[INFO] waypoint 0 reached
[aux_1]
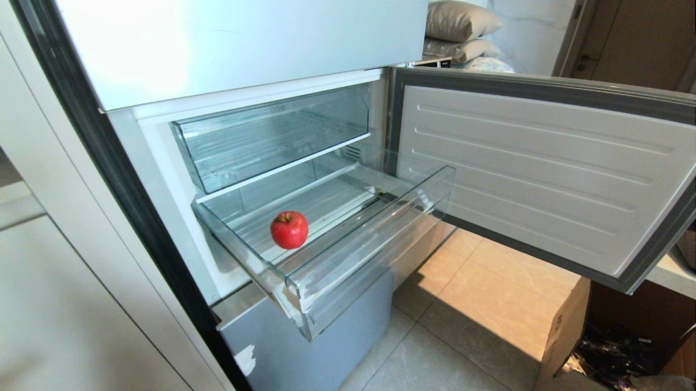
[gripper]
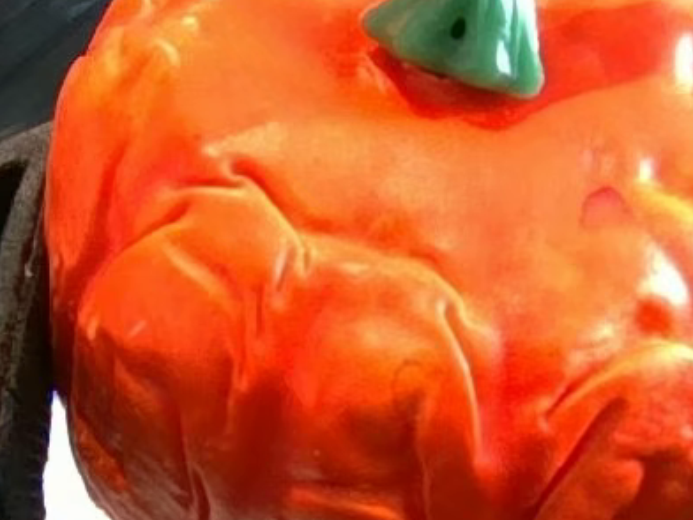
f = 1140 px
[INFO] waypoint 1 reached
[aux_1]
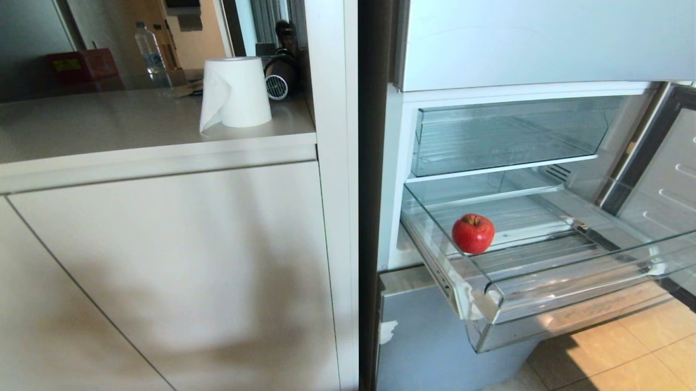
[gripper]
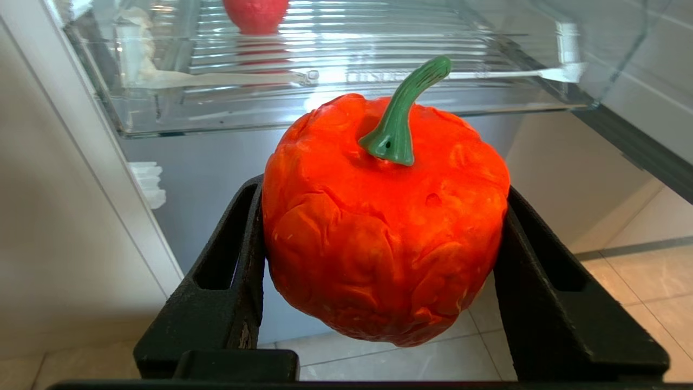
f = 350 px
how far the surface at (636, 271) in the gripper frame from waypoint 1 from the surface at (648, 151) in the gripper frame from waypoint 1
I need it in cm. 116.1 centimeters
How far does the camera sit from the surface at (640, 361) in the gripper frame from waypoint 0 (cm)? 8.1 centimeters
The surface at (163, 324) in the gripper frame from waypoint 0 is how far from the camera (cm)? 8.5 centimeters
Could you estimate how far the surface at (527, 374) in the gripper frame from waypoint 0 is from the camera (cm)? 8.1 centimeters
